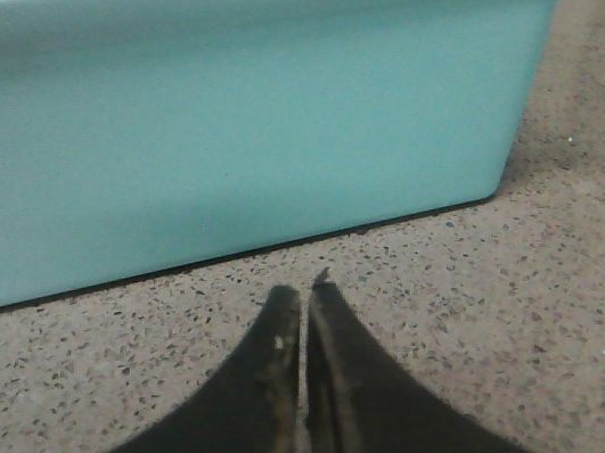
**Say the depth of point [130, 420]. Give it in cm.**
15.7

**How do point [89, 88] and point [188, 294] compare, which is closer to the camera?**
point [89, 88]

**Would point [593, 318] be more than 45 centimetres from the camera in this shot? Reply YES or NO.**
NO.

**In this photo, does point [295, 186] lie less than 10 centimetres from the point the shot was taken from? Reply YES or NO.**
NO.

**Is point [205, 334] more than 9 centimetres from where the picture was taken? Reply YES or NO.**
YES.

